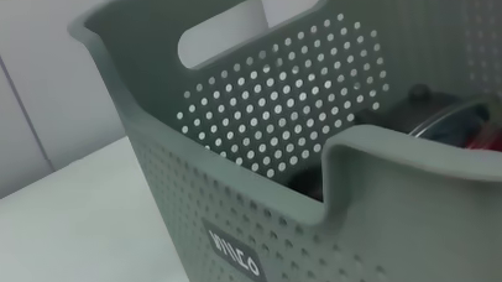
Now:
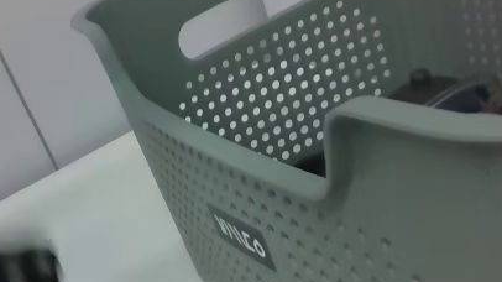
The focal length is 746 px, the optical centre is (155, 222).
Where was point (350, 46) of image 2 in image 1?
[350, 59]
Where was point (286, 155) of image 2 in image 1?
[282, 166]
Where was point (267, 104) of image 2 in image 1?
[265, 115]
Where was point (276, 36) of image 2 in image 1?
[276, 47]
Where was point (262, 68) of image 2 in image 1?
[261, 79]
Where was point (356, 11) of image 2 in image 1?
[357, 24]
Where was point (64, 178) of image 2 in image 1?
[59, 182]
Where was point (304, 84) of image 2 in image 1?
[303, 96]
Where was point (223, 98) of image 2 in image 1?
[221, 108]
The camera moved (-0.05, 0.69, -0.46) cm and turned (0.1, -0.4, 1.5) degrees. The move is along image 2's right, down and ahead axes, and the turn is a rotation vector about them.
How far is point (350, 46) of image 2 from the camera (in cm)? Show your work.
Same point in image 1: (350, 59)
Lens distortion: small
With the camera's turn undone = (350, 59) rotated by (-0.1, 0.4, -1.5) degrees = (351, 55)
Disparity in y = 55 − 46 = 9 px, too small to triangulate
Depth ≈ 52.7 cm
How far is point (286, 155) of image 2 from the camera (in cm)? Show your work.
Same point in image 1: (282, 166)
Lens distortion: small
With the camera's turn undone = (282, 166) rotated by (-0.1, 0.4, -1.5) degrees = (286, 164)
Disparity in y = 164 − 155 = 9 px, too small to triangulate
Depth ≈ 54.1 cm
